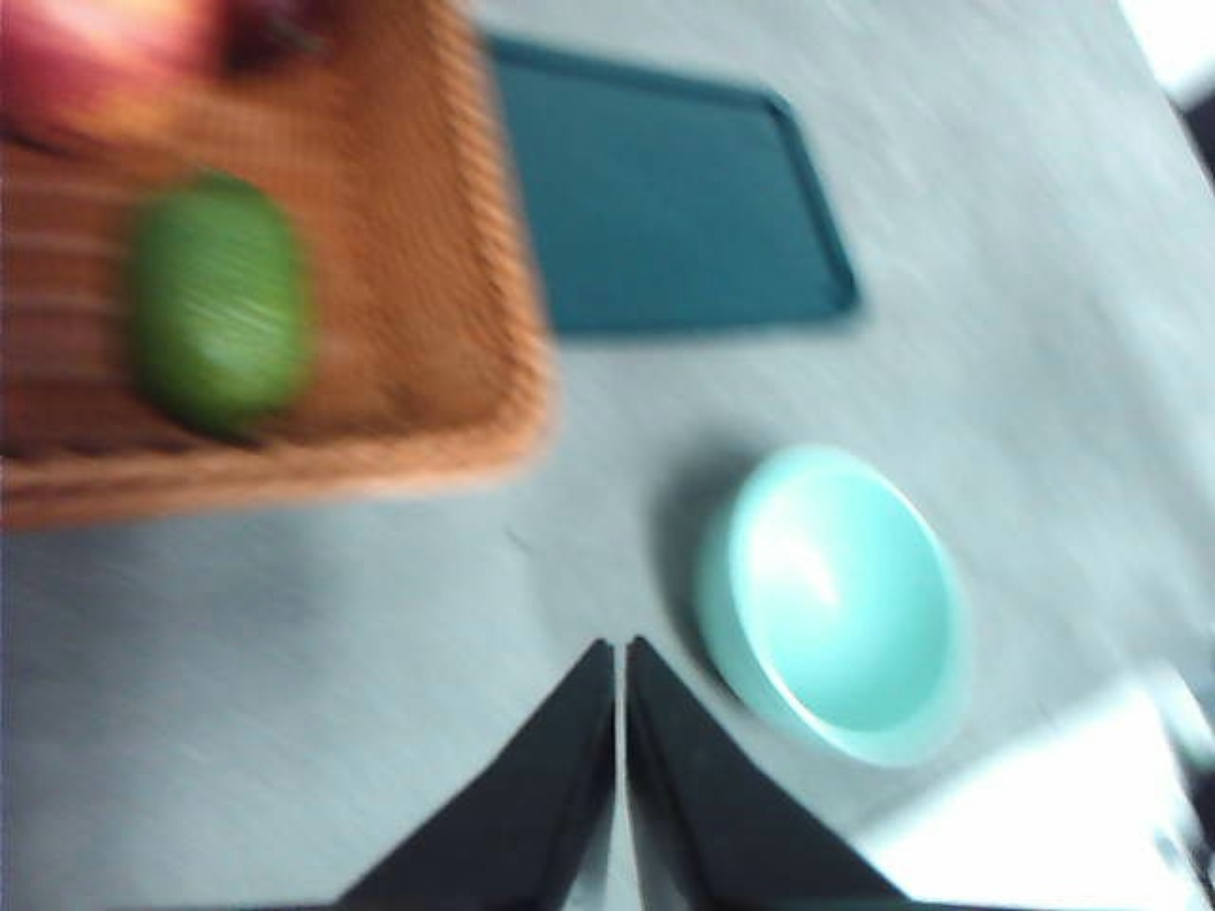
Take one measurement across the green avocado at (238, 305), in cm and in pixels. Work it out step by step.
Real span: about 5.2 cm
Opposite edges: (127, 312), (311, 301)
Span in pixels = sqrt((311 - 127)^2 + (312 - 301)^2) = 184 px
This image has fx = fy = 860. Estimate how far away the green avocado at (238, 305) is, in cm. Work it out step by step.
Depth = focal length * real span / span in pixels = 860 * 5.2 / 184 = 24.3 cm
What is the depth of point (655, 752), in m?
0.089
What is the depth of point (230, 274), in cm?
24.9
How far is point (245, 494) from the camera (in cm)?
22.9
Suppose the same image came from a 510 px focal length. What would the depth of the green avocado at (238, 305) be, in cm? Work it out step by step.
Depth = focal length * real span / span in pixels = 510 * 5.2 / 184 = 14.4 cm
